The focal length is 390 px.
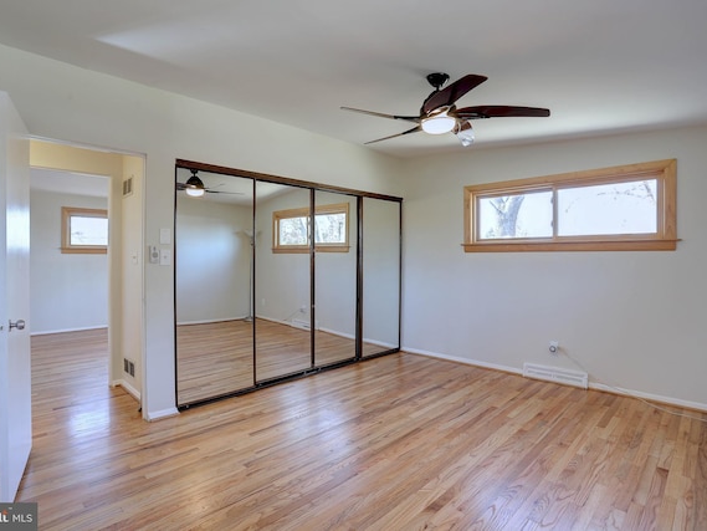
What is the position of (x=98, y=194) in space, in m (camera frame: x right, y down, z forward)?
(-4.31, -1.20, 6.49)

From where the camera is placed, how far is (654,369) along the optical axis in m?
3.49

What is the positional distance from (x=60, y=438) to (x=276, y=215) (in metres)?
2.39

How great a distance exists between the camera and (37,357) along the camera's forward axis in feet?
15.4

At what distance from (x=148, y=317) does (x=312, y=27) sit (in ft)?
7.55

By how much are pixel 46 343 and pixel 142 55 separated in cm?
496

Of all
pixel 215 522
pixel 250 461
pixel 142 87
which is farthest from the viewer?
pixel 142 87

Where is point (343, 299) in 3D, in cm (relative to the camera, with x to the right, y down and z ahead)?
(-12, 39, 457)

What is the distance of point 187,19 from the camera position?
1997 millimetres

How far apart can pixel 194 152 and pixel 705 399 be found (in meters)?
4.69

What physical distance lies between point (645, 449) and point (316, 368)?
2.83 metres

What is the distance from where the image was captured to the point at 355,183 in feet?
14.7

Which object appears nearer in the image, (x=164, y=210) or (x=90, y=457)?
(x=90, y=457)

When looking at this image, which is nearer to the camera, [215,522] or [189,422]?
[215,522]

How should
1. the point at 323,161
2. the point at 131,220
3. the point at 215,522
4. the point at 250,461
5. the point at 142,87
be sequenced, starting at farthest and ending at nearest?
the point at 323,161 → the point at 131,220 → the point at 142,87 → the point at 250,461 → the point at 215,522

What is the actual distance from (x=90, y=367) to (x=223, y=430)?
2545 millimetres

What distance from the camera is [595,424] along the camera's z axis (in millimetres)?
2975

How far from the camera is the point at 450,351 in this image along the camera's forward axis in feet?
15.5

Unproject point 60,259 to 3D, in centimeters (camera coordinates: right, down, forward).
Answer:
(-490, -11, 642)

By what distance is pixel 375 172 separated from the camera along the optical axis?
4694 millimetres

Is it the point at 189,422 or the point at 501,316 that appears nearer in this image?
the point at 189,422

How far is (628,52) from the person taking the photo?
223 cm

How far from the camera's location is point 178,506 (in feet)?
6.33
